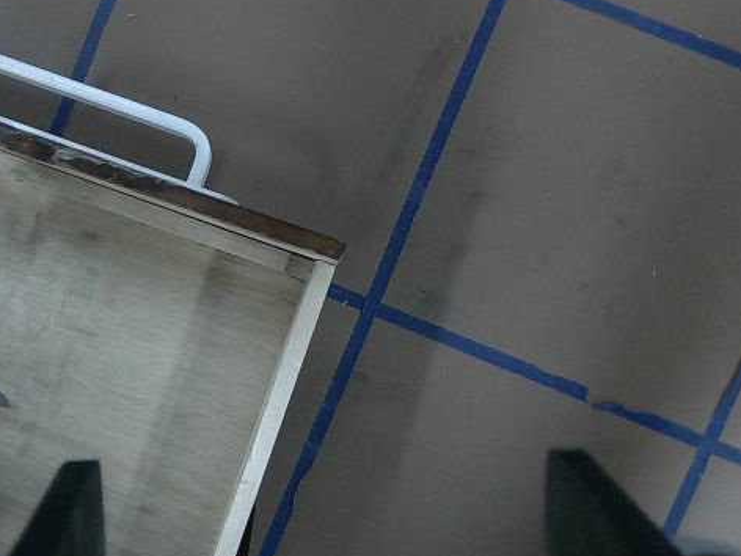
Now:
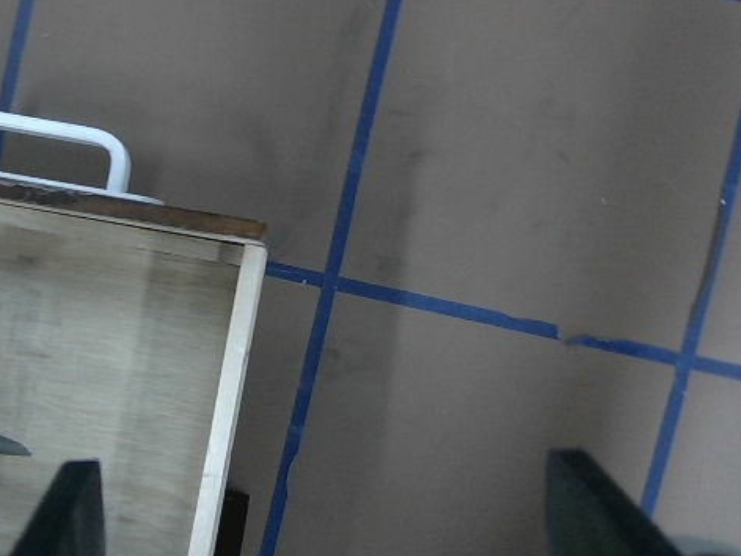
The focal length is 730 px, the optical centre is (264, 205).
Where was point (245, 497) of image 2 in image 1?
hidden
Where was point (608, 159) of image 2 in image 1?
[665, 232]
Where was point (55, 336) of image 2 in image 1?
[105, 317]
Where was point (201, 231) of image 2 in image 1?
[278, 241]
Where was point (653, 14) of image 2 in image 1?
[734, 98]
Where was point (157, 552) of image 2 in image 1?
[172, 547]
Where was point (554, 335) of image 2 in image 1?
[583, 397]
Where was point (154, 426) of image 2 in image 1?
[189, 422]
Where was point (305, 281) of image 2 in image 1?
[346, 302]
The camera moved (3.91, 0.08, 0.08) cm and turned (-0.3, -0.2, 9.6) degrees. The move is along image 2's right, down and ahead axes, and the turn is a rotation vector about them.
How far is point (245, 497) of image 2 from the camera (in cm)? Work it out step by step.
In image 1: hidden, so can't triangulate
Depth by eye: about 49.9 cm
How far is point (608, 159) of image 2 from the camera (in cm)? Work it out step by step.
In image 1: (665, 232)
Lens distortion: small
With the camera's turn undone = (665, 232) rotated by (0.3, 0.2, -9.6) degrees = (667, 161)
Disparity in x = 667 - 608 = 59 px
Pixels from centre = 667 - 264 = 403 px
Depth = (focal length * move right - pixels from centre * move ahead) / disparity = (730 * 3.91 - 403 * 0.08) / 59 = (2854.3 - 32.24) / 59 = 2822.06 / 59 = 47.8 cm
